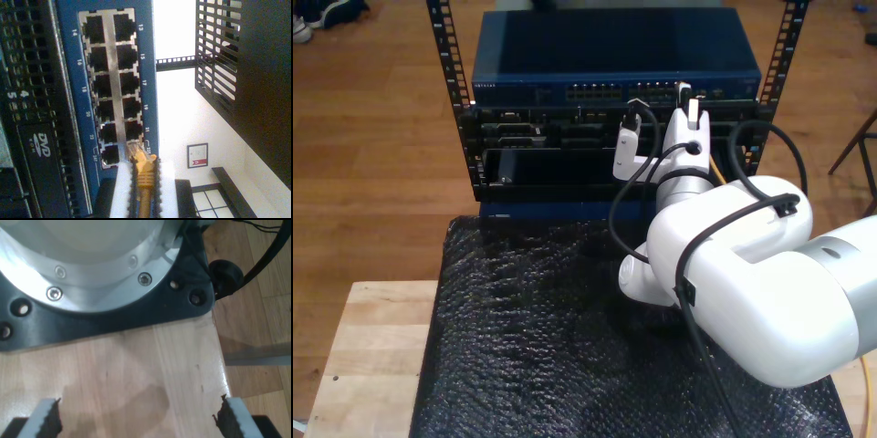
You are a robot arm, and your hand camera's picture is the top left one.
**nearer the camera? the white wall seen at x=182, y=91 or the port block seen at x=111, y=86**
The port block.

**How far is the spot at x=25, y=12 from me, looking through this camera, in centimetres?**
12 centimetres.

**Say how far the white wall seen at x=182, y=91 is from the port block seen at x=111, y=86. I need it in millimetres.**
4069 millimetres.

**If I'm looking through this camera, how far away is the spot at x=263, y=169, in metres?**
4.34 metres.

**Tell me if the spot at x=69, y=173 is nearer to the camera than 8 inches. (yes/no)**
Yes.

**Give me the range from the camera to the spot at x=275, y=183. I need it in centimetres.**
405 centimetres.

